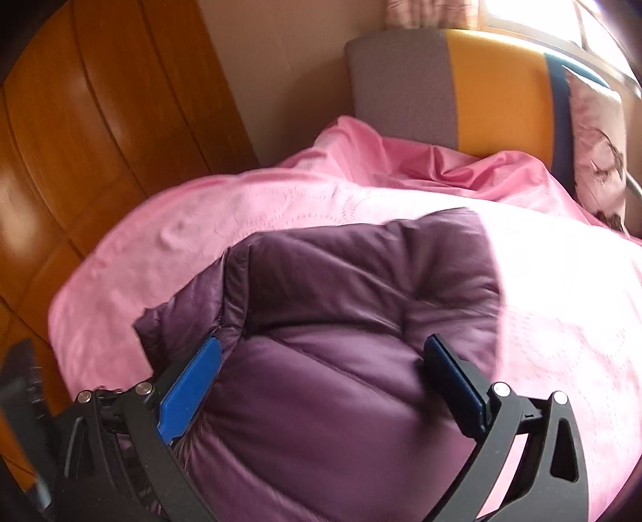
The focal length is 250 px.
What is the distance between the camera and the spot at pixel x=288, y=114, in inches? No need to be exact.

roughly 43 inches

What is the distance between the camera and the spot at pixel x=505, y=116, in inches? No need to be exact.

roughly 19 inches

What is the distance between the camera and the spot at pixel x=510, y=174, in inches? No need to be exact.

roughly 20 inches

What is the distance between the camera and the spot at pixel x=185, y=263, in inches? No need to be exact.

roughly 12 inches

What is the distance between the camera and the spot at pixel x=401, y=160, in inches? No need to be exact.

roughly 28 inches

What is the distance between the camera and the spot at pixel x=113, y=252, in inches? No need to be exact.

roughly 17 inches

